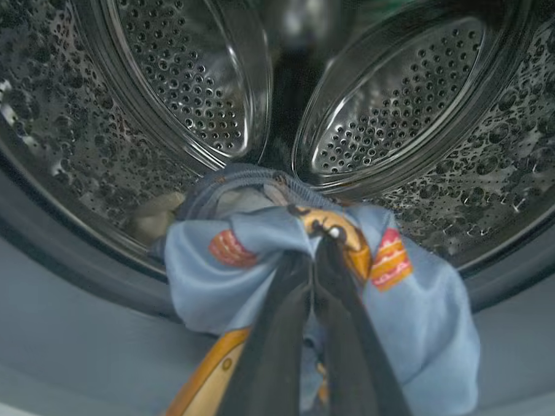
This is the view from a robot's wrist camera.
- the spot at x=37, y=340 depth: 164 millimeters
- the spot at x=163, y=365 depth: 181 millimeters
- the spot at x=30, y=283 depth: 180 millimeters
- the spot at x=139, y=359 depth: 179 millimeters
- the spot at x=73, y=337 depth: 174 millimeters
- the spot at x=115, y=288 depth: 208 millimeters
